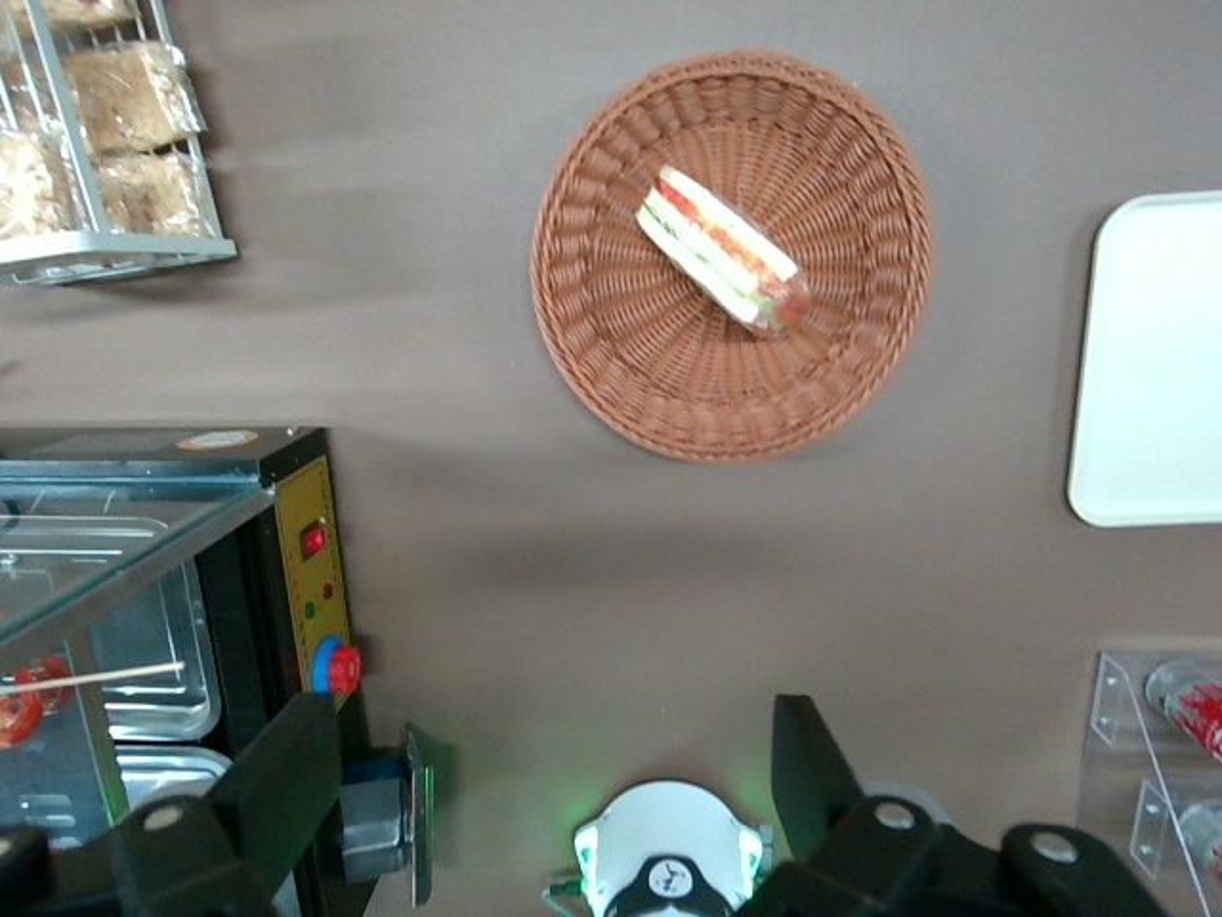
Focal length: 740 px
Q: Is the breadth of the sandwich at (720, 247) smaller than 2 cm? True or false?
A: False
